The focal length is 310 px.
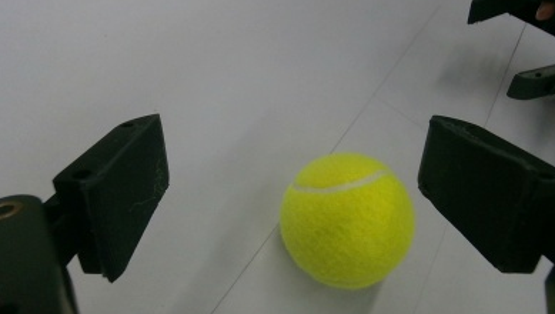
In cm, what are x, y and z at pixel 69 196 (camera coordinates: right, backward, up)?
(-4.4, -6.5, -0.8)

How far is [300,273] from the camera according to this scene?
0.17 meters

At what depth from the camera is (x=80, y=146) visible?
185 mm

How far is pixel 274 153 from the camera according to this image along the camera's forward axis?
210mm

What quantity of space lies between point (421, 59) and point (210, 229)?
25.6 cm

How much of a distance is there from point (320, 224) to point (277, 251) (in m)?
0.05

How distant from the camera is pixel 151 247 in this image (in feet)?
0.54

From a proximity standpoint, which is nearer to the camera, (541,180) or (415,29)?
(541,180)

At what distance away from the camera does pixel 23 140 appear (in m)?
0.18

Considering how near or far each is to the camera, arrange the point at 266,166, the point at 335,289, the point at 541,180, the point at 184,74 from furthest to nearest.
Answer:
the point at 184,74, the point at 266,166, the point at 335,289, the point at 541,180

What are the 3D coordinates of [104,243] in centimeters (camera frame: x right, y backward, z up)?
(-3.9, -6.9, -2.0)

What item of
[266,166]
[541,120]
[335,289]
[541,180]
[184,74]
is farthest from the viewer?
[541,120]

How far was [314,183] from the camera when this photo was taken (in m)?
0.14

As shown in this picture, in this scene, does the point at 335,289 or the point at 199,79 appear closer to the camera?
the point at 335,289

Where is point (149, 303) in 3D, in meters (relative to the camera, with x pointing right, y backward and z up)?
(-0.064, -0.152, -0.073)

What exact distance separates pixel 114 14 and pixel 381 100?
0.23 metres

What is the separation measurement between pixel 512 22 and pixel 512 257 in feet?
1.39

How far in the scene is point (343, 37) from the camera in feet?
0.95

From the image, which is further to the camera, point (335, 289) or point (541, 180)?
point (335, 289)

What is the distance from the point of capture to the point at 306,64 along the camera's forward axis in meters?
0.26

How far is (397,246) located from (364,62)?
191 millimetres

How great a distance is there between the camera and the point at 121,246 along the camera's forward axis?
74mm
